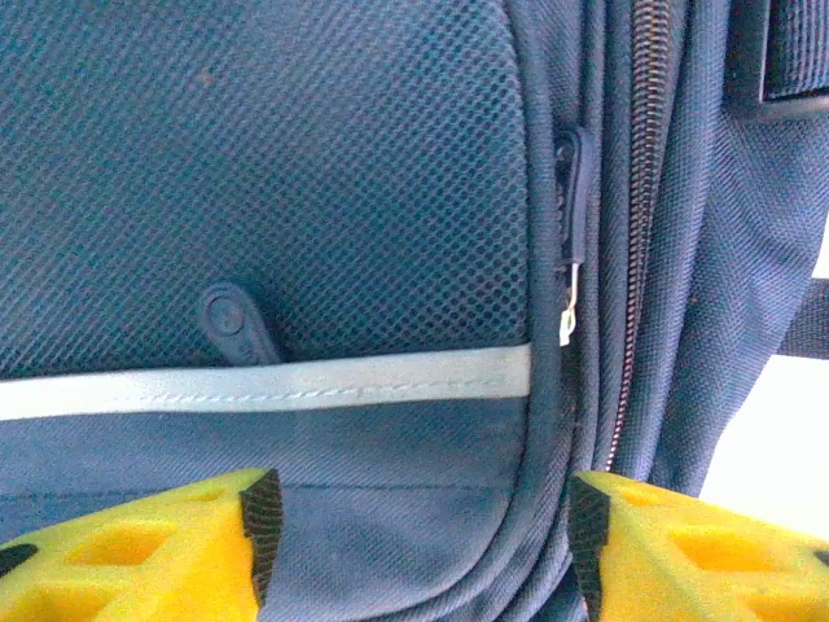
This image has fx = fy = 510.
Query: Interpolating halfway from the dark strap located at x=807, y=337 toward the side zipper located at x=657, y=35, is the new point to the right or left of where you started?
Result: Left
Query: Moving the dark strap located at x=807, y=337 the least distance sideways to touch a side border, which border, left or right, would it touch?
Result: Right
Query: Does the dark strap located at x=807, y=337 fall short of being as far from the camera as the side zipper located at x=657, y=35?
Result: No
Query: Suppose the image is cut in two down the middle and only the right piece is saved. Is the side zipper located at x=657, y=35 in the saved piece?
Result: Yes
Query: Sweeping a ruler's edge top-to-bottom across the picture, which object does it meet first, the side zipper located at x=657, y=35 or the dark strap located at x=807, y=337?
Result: The side zipper
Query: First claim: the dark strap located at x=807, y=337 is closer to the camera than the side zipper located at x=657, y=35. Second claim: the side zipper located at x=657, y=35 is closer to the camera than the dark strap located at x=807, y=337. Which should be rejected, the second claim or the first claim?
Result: The first claim
